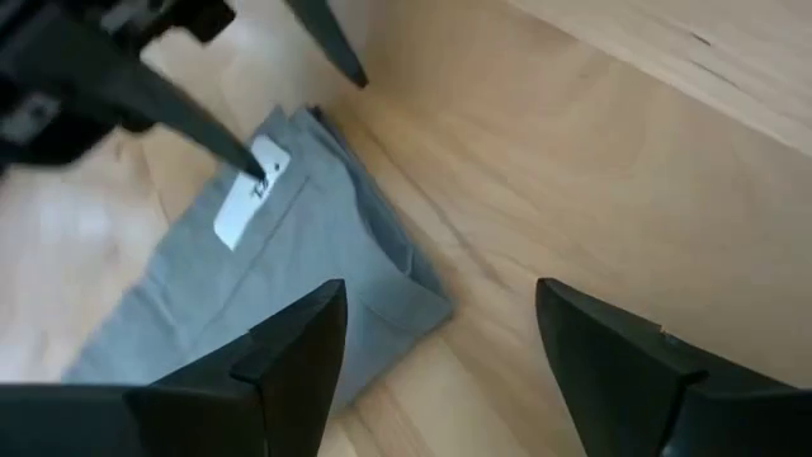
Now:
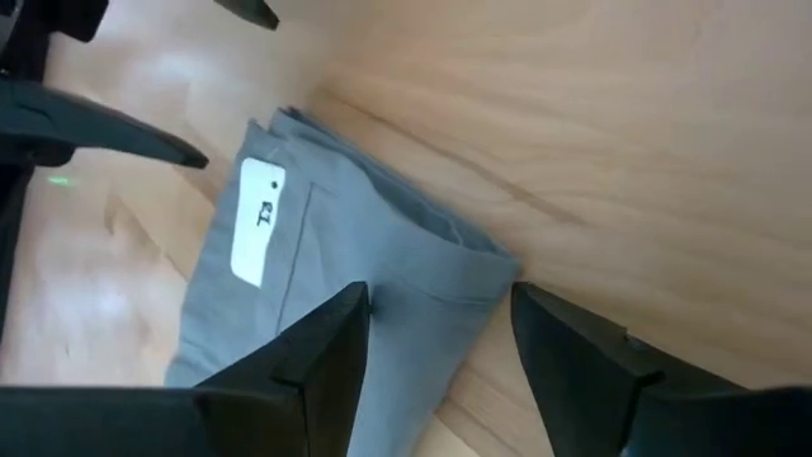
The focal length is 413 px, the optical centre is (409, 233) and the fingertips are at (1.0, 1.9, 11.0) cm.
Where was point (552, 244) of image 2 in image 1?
[478, 295]
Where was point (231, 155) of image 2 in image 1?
[250, 127]
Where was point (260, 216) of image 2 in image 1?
[255, 189]
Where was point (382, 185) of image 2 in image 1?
[364, 201]
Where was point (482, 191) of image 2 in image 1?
[437, 231]
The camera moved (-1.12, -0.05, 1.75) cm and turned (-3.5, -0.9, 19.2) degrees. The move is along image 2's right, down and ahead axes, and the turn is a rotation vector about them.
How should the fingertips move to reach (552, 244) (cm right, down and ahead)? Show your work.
Match in image 1: (478, 295)
Lens distortion: small
With the camera's turn undone = (478, 295) rotated by (3.5, 0.9, -19.2) degrees = (497, 243)
Disparity in x = 497 - 552 = -55 px
Pixels from centre = 497 - 409 = 88 px
Depth = (focal length * move right - pixels from centre * move ahead) / disparity = (413 * (-1.12) - 88 * 1.75) / (-55) = (-462.56 - 154) / (-55) = -616.56 / (-55) = 11.2 cm
Right of the camera = (x - centre x) * depth / focal length = (552 - 409) * 11.2 / 413 = 3.9 cm
Down from the camera = (y - centre y) * depth / focal length = (244 - 233) * 11.2 / 413 = 0.3 cm
From the fingertips = (right, down, depth) - fingertips = (3.9, 0.3, 11.2) - (1.0, 1.9, 11.0) = (2.9, -1.6, 0.2) cm
Would closing now pinch that exact spot? maybe
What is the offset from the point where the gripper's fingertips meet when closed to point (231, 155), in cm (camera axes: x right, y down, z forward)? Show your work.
Match in image 1: (250, 127)
Lens distortion: small
With the camera's turn undone = (250, 127) rotated by (3.5, 0.9, -19.2) degrees = (225, 159)
Disparity in x = 225 - 231 = -6 px, too small to triangulate
Depth by eye ≈ 18.6 cm
Right of the camera = (x - centre x) * depth / focal length = (231 - 409) * 18.6 / 413 = -8.0 cm
Down from the camera = (y - centre y) * depth / focal length = (155 - 233) * 18.6 / 413 = -3.5 cm
From the fingertips = (right, down, depth) - fingertips = (-8.0, -3.5, 18.6) - (1.0, 1.9, 11.0) = (-9.0, -5.4, 7.6) cm
Would closing now pinch that exact spot? no
